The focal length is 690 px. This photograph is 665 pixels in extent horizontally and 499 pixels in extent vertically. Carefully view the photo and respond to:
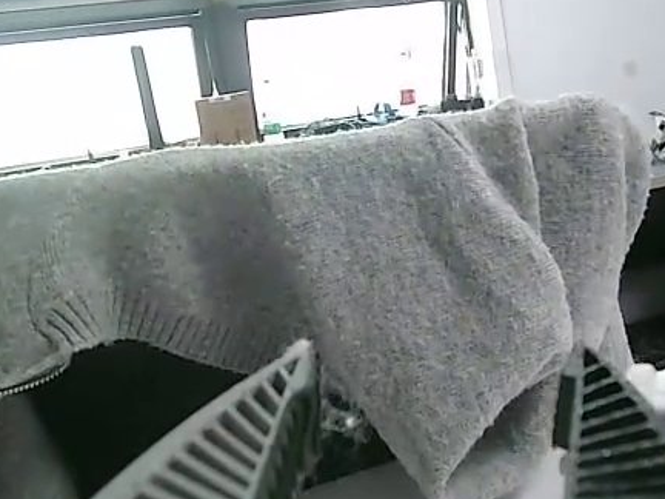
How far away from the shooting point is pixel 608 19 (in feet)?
8.871

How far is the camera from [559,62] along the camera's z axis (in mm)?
2721

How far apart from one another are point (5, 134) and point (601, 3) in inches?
88.07

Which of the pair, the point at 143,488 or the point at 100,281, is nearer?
the point at 143,488

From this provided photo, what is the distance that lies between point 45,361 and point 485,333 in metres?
0.245

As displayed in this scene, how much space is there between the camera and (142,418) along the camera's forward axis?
0.512m

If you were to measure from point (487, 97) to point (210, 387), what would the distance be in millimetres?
2481

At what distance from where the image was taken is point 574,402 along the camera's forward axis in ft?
0.354

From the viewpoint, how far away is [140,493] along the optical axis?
0.299 ft

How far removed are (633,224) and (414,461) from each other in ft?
0.770

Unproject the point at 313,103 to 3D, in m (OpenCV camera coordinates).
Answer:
(-0.073, -0.550, 2.612)

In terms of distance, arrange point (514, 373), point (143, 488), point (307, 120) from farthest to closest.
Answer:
1. point (307, 120)
2. point (514, 373)
3. point (143, 488)

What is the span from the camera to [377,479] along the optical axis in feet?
1.639

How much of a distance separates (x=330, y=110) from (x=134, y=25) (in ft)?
2.468

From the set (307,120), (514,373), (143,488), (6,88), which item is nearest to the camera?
(143,488)

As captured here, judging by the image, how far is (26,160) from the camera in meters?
2.333

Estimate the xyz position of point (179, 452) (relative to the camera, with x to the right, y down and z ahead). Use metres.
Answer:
(-0.021, 0.028, 0.097)

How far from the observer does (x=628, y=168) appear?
0.479m

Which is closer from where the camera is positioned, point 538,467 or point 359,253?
point 359,253

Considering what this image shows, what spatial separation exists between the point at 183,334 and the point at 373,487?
16.9 centimetres

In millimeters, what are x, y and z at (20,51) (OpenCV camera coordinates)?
(-991, -631, 2246)

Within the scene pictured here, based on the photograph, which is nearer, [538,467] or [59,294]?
[59,294]

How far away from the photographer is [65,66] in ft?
7.514
